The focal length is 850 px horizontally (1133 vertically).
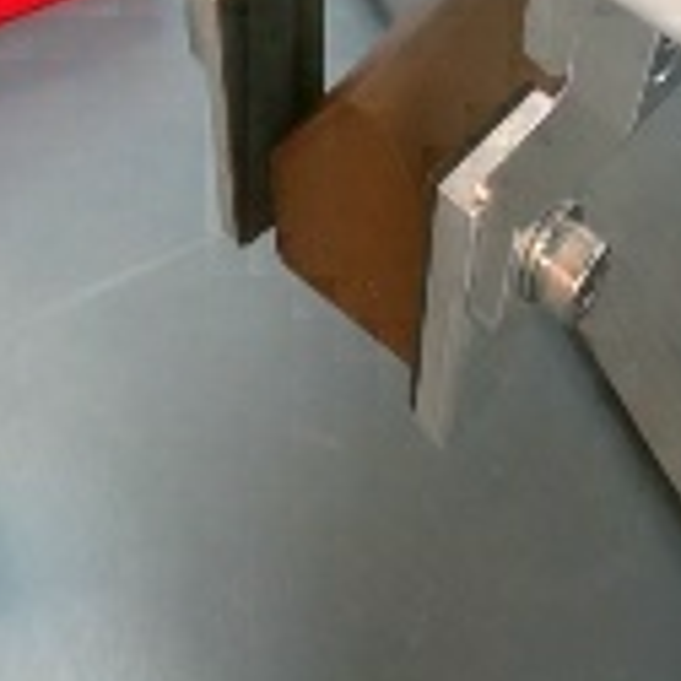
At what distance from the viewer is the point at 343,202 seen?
0.14 meters

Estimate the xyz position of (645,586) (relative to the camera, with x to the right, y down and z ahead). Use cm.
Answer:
(9.1, 5.5, 24.9)

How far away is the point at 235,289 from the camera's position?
0.29 m

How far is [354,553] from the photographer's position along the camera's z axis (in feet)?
0.81

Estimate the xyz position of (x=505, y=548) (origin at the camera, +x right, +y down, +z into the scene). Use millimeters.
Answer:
(50, 47, 252)

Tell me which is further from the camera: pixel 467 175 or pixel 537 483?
pixel 537 483

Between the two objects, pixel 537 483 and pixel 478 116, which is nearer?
pixel 478 116

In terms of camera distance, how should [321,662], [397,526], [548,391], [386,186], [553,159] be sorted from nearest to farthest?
[553,159] < [386,186] < [321,662] < [397,526] < [548,391]

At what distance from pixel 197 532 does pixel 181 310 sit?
6.4 cm

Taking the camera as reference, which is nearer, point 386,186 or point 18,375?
point 386,186

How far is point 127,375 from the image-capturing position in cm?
27.2

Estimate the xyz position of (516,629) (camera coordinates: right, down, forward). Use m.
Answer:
(0.051, 0.063, 0.239)

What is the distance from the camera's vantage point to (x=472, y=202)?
106mm

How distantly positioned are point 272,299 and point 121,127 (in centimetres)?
8.7

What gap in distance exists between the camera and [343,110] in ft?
0.43

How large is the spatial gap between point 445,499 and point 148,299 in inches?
4.41

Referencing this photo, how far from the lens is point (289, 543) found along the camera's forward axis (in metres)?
0.25

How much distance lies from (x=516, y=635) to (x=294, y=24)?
6.03 inches

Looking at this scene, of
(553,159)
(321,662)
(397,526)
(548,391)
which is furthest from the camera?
(548,391)

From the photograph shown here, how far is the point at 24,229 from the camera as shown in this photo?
0.30 m

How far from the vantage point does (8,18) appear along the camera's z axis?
351 millimetres

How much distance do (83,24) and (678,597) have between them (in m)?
0.28

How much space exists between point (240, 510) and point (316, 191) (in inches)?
4.97
